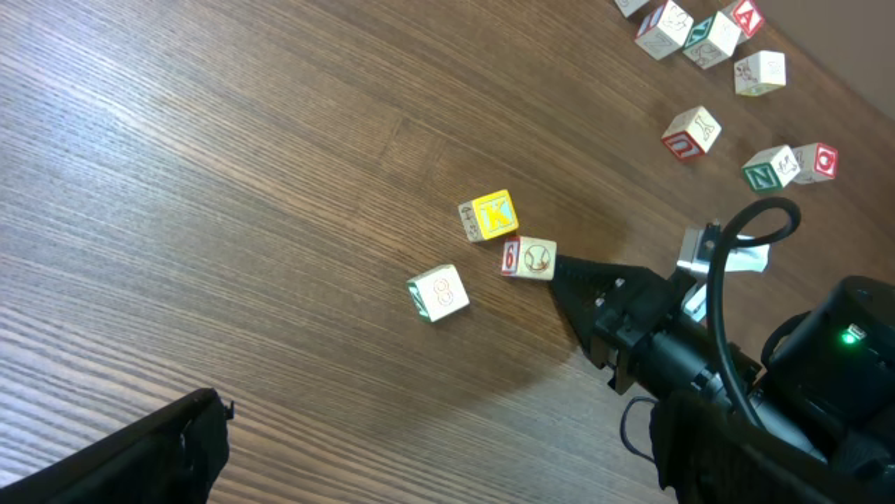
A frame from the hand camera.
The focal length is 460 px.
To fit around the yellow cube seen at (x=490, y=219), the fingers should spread 38 millimetres.
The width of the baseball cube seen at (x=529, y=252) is 37 millimetres.
